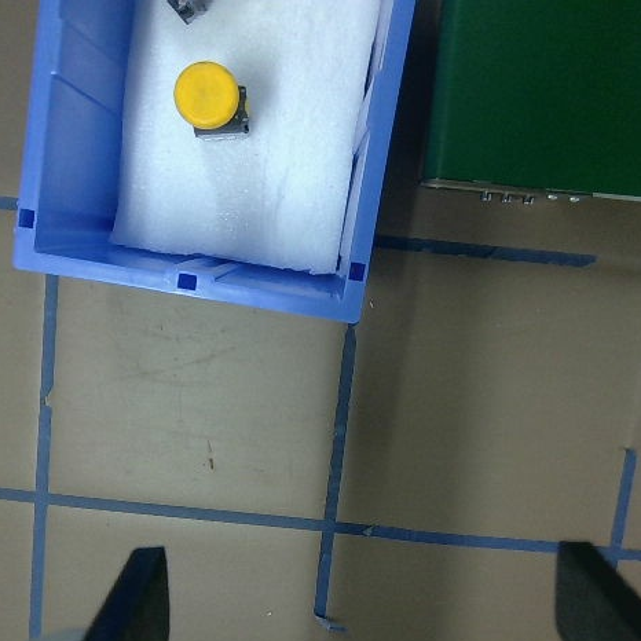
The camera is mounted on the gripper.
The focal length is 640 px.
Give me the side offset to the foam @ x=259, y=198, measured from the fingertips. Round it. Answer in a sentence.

Compared with the fingertips, the foam @ x=259, y=198 sits off to the side by 5 cm left.

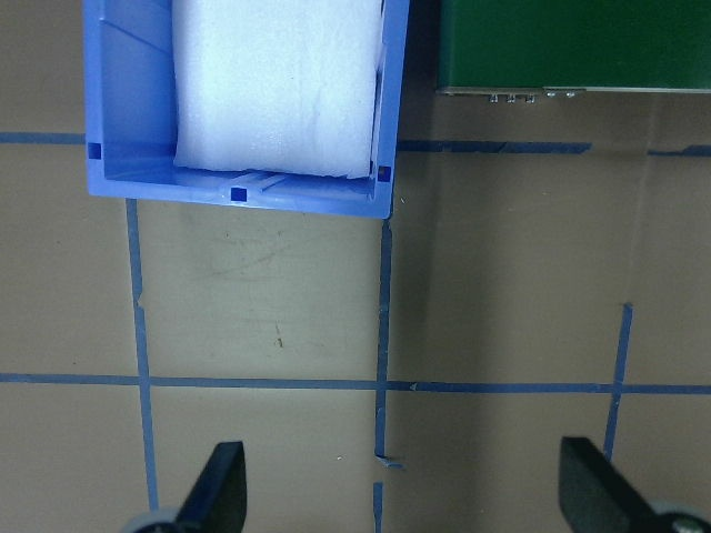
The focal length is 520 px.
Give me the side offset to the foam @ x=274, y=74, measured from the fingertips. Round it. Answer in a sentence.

Compared with the fingertips, the foam @ x=274, y=74 sits off to the side by 8 cm left.

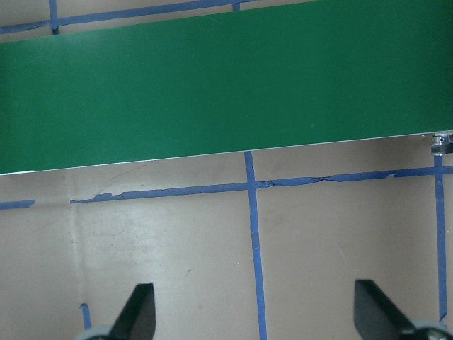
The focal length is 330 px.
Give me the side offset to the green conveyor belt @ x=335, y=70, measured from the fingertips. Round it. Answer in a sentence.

Compared with the fingertips, the green conveyor belt @ x=335, y=70 sits off to the side by 10 cm right.

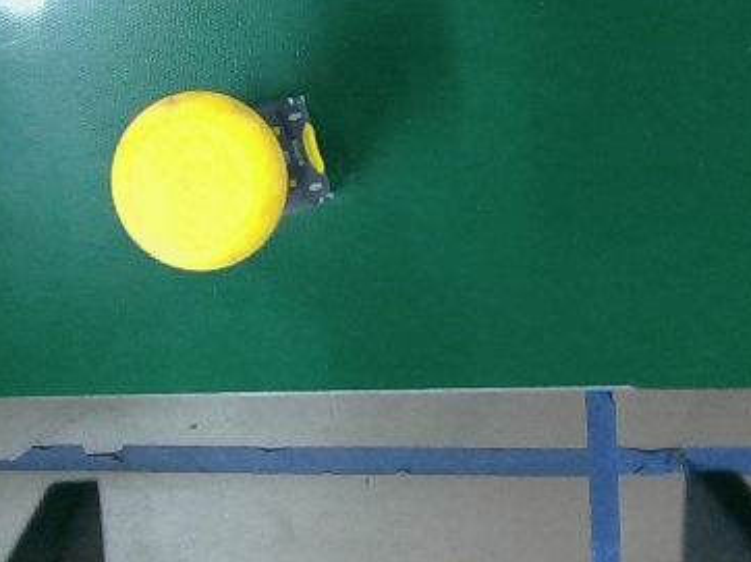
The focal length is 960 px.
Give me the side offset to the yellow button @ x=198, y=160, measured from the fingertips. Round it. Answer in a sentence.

Compared with the fingertips, the yellow button @ x=198, y=160 sits off to the side by 4 cm left.

